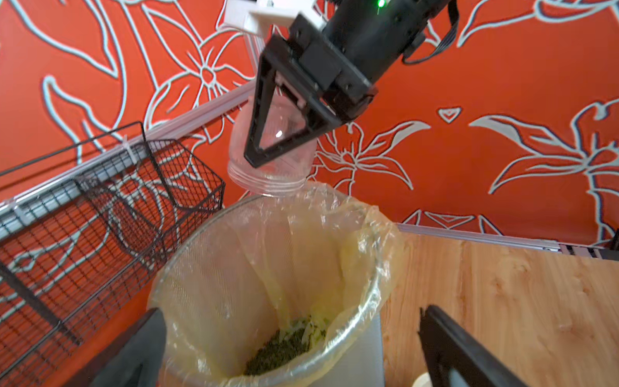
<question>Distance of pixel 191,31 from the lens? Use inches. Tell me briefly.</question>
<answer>Pixel 191,31 is at a depth of 19.6 in.</answer>
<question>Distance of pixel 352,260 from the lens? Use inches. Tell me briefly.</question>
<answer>Pixel 352,260 is at a depth of 11.4 in.</answer>
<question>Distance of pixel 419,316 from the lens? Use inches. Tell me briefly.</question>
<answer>Pixel 419,316 is at a depth of 20.0 in.</answer>
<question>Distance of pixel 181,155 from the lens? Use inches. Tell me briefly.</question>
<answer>Pixel 181,155 is at a depth of 19.2 in.</answer>
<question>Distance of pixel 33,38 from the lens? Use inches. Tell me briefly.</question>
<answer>Pixel 33,38 is at a depth of 11.6 in.</answer>
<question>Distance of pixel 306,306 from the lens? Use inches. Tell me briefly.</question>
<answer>Pixel 306,306 is at a depth of 19.6 in.</answer>
